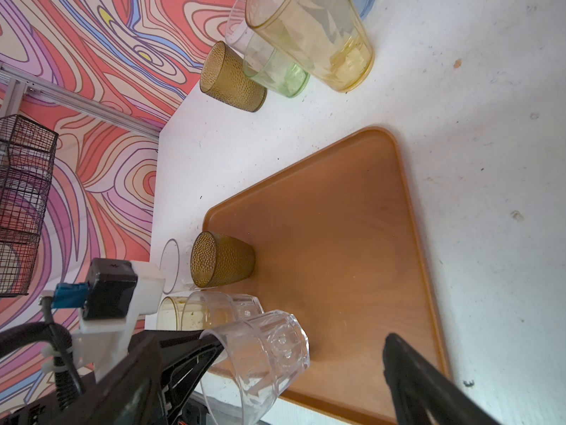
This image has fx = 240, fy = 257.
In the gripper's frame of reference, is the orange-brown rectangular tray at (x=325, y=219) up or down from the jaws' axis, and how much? The gripper's vertical error to the orange-brown rectangular tray at (x=325, y=219), expressed in its own frame, is 2.0 in down.
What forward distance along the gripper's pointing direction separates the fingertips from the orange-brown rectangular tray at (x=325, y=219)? That'd be 7.6 in.
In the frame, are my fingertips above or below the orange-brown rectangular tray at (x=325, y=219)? The fingertips appear below the orange-brown rectangular tray at (x=325, y=219) in the frame.
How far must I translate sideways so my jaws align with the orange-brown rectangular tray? 2.9 in right to line up with the orange-brown rectangular tray.
